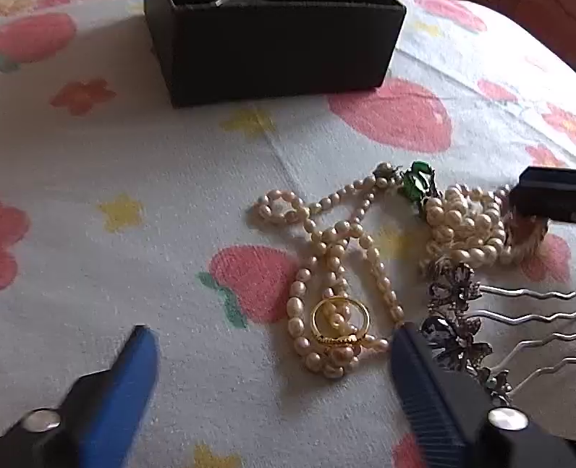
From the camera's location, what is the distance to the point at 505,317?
168 mm

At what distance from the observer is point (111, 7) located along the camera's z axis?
284mm

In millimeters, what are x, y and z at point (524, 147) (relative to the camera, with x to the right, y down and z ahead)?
(151, -54, 252)

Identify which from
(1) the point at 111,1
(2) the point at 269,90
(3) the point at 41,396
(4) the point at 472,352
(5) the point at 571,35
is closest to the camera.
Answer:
(3) the point at 41,396

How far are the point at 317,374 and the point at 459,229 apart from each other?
85 mm

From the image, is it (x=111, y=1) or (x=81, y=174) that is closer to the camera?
(x=81, y=174)

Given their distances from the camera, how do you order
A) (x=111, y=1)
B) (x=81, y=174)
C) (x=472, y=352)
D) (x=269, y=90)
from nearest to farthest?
(x=472, y=352)
(x=81, y=174)
(x=269, y=90)
(x=111, y=1)

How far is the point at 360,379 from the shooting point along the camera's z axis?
144 mm

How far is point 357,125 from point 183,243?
11.8 centimetres

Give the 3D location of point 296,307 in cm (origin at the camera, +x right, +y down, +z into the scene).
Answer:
(0.3, 2.6, 15.3)

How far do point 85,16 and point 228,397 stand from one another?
0.925ft

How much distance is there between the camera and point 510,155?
0.24m

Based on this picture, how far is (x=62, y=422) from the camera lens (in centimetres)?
6.9

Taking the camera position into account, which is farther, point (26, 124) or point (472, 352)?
point (26, 124)

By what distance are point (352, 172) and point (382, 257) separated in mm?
49

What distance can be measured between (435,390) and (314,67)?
0.614ft

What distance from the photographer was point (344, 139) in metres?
0.22

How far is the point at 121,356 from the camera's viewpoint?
9.5 centimetres

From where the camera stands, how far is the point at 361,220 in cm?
18.9

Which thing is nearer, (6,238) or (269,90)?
(6,238)

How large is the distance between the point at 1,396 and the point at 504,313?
0.19 meters

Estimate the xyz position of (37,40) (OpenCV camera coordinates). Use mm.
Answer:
(-169, -130, 246)

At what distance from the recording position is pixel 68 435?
0.220 ft
